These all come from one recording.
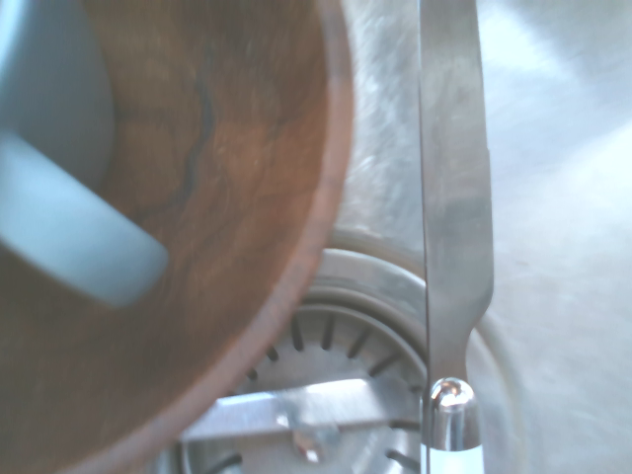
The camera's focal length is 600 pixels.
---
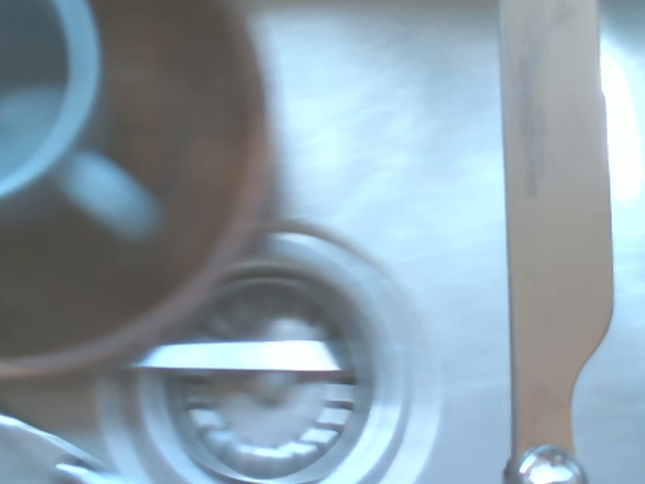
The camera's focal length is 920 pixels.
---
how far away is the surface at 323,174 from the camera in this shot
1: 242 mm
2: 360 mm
2
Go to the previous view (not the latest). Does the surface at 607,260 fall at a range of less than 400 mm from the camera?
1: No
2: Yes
2
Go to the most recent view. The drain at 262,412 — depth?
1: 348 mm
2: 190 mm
1
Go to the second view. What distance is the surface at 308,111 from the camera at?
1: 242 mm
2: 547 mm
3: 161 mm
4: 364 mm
4
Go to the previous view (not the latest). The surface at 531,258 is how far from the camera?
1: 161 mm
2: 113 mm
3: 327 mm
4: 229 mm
1
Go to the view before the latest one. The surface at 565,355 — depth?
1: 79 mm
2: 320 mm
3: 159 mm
3
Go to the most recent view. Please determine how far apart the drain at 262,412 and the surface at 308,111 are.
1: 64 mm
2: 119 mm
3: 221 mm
2
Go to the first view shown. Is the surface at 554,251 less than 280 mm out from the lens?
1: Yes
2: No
1
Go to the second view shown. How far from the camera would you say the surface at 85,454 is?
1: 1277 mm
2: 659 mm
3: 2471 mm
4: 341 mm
4
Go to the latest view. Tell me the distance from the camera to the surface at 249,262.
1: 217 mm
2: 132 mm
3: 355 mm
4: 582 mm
3
